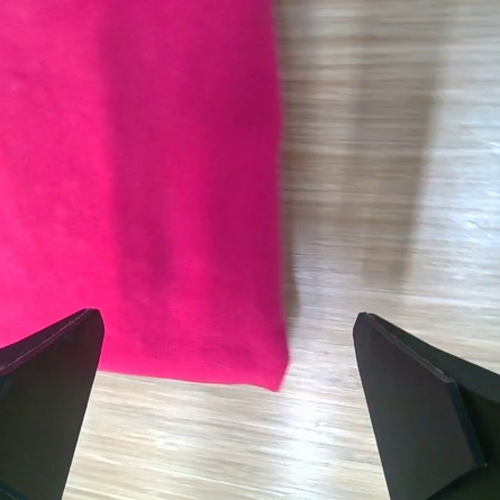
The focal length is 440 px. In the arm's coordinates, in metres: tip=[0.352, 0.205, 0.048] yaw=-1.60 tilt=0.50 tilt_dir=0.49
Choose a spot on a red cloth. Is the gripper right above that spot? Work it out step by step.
Red cloth: at (75, 152)
Going straight down, the gripper lands at: (243, 287)
Offset right in the picture ≈ -0.060 m
Offset up in the picture ≈ 0.050 m
Picture right, in the arm's axes = (cos(yaw), sin(yaw)) = (cos(-1.60), sin(-1.60)) = (-0.029, -1.000)
Picture up, in the arm's axes = (-sin(yaw), cos(yaw)) = (1.000, -0.029)
Move = offset right × picture right + offset up × picture up = -0.060 × (-0.029, -1.000) + 0.050 × (1.000, -0.029) = (0.052, 0.059) m
Target = tip + move = (0.352, 0.205) + (0.052, 0.059) = (0.404, 0.264) m
Length of the move = √(0.052² + 0.059²) = 0.079 m
Lined up (within 0.02 m)? 0.079 ≥ 0.02, so no
